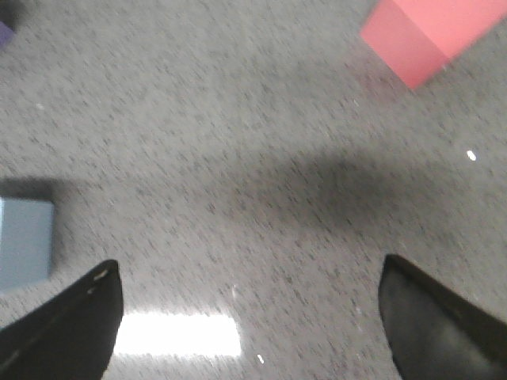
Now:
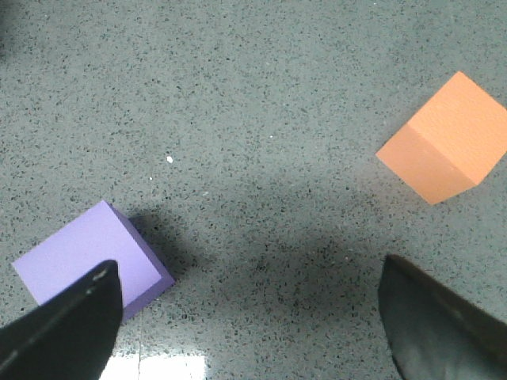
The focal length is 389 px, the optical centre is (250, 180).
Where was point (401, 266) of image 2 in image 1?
on the gripper
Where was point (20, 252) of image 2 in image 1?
out of view
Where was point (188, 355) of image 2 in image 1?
out of view
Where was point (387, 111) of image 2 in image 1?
hidden
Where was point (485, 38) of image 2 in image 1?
out of view
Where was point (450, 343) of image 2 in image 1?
on the gripper
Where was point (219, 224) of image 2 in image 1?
out of view
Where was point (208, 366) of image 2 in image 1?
out of view
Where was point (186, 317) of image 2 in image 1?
out of view
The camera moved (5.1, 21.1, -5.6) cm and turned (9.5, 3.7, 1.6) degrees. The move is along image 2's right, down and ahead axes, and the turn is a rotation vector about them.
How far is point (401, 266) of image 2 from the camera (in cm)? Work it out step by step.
In image 1: it moves with the camera, so can't triangulate
Estimated depth ~ 10.6 cm
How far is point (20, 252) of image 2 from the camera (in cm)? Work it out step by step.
In image 1: out of view, so can't triangulate
Estimated depth ~ 28.1 cm
